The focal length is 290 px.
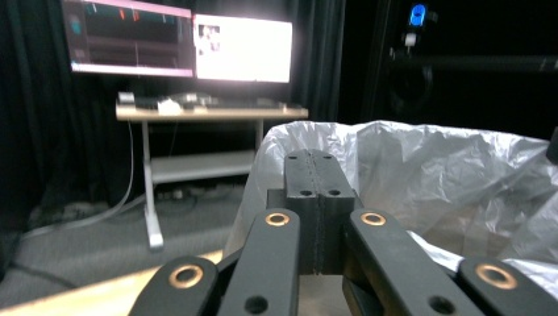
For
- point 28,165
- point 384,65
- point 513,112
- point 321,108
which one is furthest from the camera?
point 321,108

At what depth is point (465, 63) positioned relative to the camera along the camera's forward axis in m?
1.088

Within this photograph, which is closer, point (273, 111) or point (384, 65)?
point (384, 65)

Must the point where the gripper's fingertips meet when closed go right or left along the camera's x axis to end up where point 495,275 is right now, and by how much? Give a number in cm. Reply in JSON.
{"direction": "right", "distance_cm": 3.2}

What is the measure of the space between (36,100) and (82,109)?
21.6cm

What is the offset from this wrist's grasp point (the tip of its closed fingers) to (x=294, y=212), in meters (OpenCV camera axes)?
(-0.006, 0.007, -0.039)

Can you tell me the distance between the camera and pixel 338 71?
241.8 cm

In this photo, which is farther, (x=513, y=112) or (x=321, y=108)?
(x=321, y=108)

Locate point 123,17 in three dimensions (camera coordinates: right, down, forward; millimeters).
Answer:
(-798, -719, 1446)

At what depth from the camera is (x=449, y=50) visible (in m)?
1.197

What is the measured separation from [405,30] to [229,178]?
1.560 metres

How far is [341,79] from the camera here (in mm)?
1428

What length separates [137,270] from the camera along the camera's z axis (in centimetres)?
132.5

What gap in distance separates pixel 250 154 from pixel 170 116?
30.69 inches

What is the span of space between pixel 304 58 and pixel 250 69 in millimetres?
616

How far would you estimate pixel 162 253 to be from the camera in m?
1.453

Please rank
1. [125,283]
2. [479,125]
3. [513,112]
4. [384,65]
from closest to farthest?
[125,283] < [513,112] < [479,125] < [384,65]

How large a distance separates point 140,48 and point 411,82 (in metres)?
1.419

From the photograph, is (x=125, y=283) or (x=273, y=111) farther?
(x=273, y=111)

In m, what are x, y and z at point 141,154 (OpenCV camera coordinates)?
(-0.877, -0.025, 1.812)

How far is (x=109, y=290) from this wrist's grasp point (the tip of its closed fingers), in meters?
0.468

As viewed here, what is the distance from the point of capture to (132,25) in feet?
4.837

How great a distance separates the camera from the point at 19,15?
56.95 inches

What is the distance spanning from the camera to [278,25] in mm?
1739

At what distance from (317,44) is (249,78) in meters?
0.822

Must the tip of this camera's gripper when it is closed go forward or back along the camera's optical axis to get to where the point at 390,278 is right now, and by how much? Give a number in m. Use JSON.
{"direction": "back", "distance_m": 0.061}

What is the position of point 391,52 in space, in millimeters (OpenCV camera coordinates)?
(544, -518, 1380)
